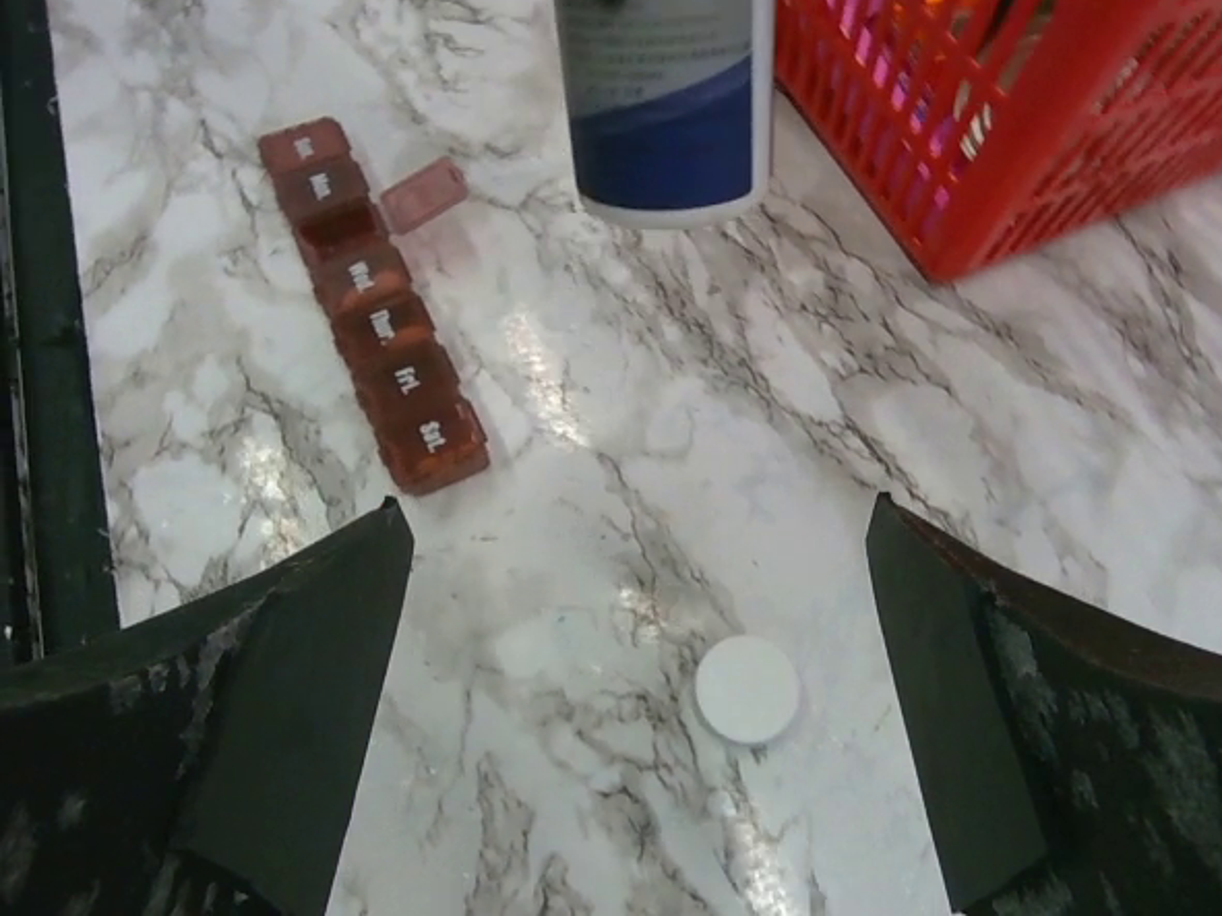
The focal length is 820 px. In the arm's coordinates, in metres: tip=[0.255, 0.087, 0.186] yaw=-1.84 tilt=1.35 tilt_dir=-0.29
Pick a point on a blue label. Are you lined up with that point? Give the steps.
Blue label: pixel (666, 69)
Where the gripper would land if lowered vertically: (618, 691)
Error right in the image ≈ 0.006 m
Error up in the image ≈ 0.096 m
Image right, in the arm's axes = (cos(yaw), sin(yaw)) = (cos(-1.84), sin(-1.84)) = (-0.266, -0.964)
Image up, in the arm's axes = (-sin(yaw), cos(yaw)) = (0.964, -0.266)
Move = error right × image right + error up × image up = 0.006 × (-0.266, -0.964) + 0.096 × (0.964, -0.266) = (0.091, -0.031) m
Target = tip + move = (0.255, 0.087) + (0.091, -0.031) = (0.346, 0.056) m
Distance to move = √(0.091² + (-0.031)²) = 0.096 m
Lined up (within 0.02 m)? 0.096 ≥ 0.02, so no
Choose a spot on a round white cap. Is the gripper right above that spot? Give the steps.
Round white cap: pixel (747, 691)
Where the gripper would land if lowered vertically: (618, 691)
Error right in the image ≈ 0.048 m
Error up in the image ≈ 0.000 m
Image right, in the arm's axes = (cos(yaw), sin(yaw)) = (cos(-1.84), sin(-1.84)) = (-0.266, -0.964)
Image up, in the arm's axes = (-sin(yaw), cos(yaw)) = (0.964, -0.266)
Move = error right × image right + error up × image up = 0.048 × (-0.266, -0.964) + 0.000 × (0.964, -0.266) = (-0.013, -0.046) m
Target = tip + move = (0.255, 0.087) + (-0.013, -0.046) = (0.242, 0.041) m
Distance to move = √((-0.013)² + (-0.046)²) = 0.048 m
Lined up (within 0.02 m)? 0.048 ≥ 0.02, so no
